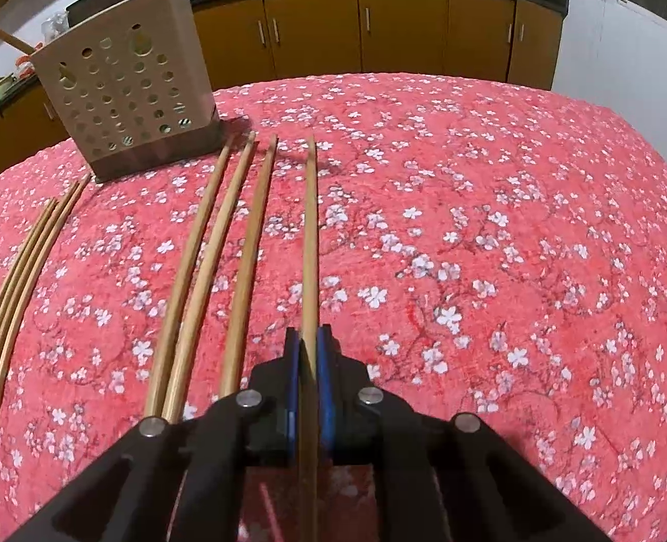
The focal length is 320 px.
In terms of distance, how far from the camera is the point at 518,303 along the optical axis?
0.136 metres

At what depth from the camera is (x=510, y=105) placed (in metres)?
0.281

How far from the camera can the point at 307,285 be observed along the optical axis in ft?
0.473

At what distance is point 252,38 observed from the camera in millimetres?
980

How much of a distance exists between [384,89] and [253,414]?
1.063ft

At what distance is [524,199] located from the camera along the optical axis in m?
0.181

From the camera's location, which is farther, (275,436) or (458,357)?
(458,357)

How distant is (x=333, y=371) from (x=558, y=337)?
11.5 centimetres

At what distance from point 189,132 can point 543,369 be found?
27.7cm

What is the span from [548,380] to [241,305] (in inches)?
5.82

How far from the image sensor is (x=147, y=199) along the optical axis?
0.645 ft

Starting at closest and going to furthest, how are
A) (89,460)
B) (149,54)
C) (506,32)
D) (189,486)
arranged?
(189,486), (89,460), (149,54), (506,32)

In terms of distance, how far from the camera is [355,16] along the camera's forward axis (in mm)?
966

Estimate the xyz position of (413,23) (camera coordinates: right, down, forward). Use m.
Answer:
(0.372, -1.051, 1.008)

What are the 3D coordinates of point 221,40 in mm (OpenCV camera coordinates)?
(-434, -932, 956)

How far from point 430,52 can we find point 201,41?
100.0 centimetres

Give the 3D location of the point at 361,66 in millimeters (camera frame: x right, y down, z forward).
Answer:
(142, -892, 1166)

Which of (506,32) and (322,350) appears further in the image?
(506,32)

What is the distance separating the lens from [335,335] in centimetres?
13.3

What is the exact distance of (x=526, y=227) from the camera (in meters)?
0.165

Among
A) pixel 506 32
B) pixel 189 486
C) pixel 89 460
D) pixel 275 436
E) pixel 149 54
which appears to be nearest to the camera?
pixel 189 486

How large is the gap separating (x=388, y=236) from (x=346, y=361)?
3.32 inches

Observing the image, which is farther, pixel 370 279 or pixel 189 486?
pixel 370 279
